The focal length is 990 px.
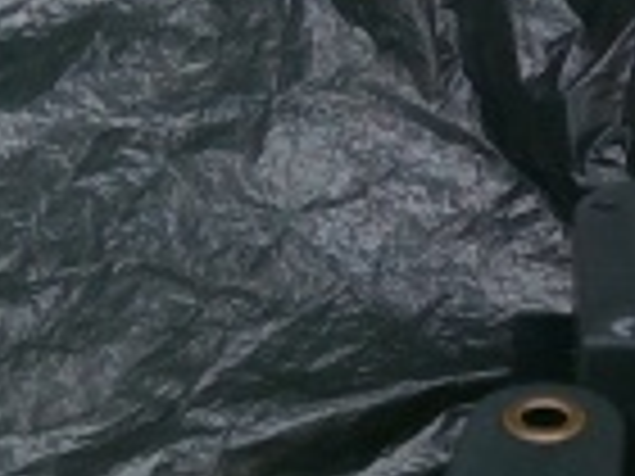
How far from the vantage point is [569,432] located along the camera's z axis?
0.069 metres

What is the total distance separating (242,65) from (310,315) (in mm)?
47

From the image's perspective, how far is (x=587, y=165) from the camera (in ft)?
0.385

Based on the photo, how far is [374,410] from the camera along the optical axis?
0.113 meters

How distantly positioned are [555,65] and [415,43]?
0.023 metres

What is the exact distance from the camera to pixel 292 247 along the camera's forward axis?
13.0 centimetres

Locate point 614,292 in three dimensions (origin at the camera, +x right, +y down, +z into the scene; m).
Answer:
(0.025, 0.005, 0.081)

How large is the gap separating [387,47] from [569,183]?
0.038 metres

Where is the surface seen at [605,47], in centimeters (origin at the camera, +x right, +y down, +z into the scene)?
(3.7, -2.5, 12.2)

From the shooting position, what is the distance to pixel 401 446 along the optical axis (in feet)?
0.359

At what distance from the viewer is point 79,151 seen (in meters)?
0.154

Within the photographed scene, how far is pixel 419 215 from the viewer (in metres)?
0.125

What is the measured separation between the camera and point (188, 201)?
0.141 meters

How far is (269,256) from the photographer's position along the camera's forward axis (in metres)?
0.130

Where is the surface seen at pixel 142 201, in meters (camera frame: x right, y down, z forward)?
(-0.023, -0.005, 0.144)
